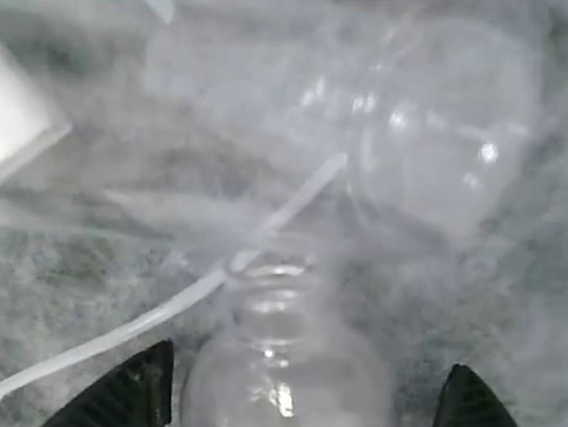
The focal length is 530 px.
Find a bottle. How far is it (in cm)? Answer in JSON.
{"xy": [288, 394], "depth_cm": 12.1}
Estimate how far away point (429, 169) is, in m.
0.102
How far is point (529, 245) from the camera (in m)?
0.108
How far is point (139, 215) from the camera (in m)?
0.108
